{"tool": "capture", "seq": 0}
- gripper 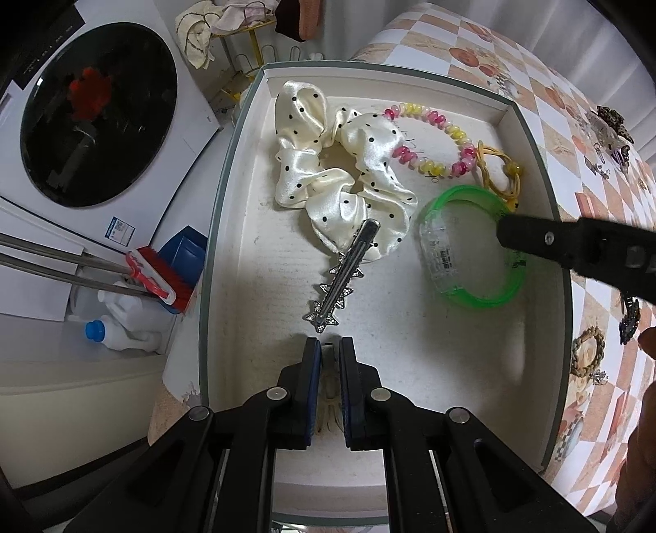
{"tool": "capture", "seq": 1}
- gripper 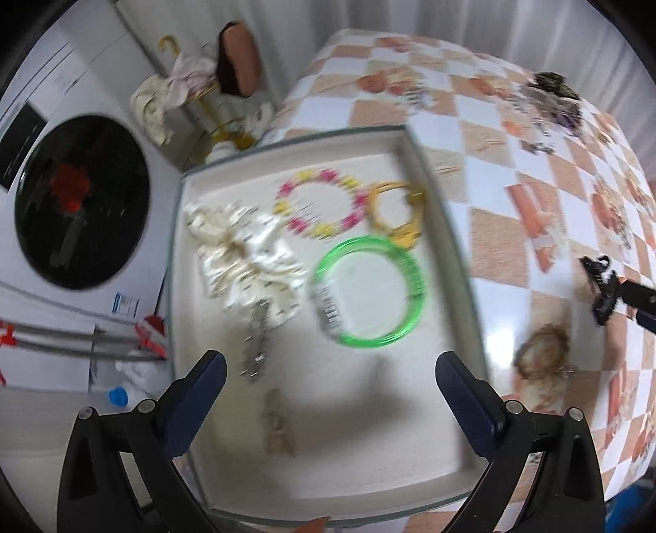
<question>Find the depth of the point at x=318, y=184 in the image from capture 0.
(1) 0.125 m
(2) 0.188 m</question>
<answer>(1) 0.125 m</answer>
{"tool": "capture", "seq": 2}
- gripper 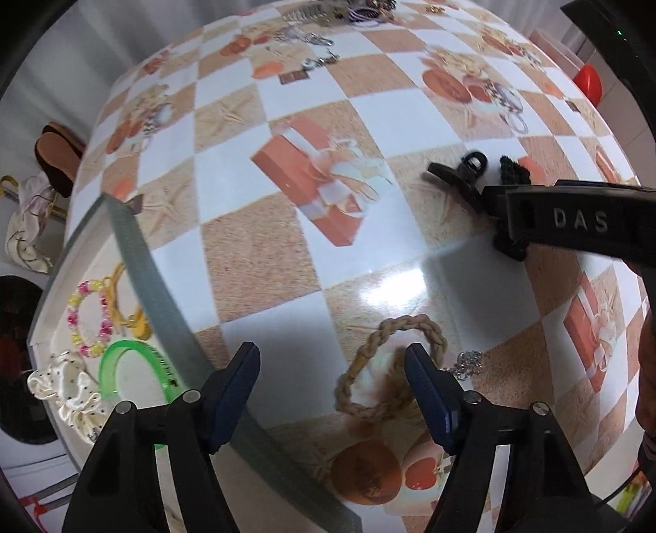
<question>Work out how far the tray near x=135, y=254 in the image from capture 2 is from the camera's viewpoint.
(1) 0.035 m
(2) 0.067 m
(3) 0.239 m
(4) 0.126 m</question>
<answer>(4) 0.126 m</answer>
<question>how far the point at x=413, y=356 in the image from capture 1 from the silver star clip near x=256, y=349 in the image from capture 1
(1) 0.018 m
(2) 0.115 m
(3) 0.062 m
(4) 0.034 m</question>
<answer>(2) 0.115 m</answer>
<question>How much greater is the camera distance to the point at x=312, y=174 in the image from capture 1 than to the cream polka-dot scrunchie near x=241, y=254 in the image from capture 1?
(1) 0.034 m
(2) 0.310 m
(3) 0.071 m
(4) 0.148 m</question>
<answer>(1) 0.034 m</answer>
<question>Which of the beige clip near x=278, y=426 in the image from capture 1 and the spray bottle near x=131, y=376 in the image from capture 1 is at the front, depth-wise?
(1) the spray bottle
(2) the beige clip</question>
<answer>(2) the beige clip</answer>
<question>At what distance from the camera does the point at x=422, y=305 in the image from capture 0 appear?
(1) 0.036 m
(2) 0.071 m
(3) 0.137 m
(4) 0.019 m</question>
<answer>(3) 0.137 m</answer>
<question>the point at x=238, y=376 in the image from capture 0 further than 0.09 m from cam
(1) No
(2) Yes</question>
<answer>(2) Yes</answer>
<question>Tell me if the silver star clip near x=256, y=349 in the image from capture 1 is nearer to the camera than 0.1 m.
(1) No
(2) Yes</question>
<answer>(1) No</answer>
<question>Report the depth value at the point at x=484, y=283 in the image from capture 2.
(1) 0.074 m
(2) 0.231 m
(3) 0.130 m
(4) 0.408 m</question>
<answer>(3) 0.130 m</answer>
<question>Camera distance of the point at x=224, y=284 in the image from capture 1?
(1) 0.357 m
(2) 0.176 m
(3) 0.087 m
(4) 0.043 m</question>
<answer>(2) 0.176 m</answer>
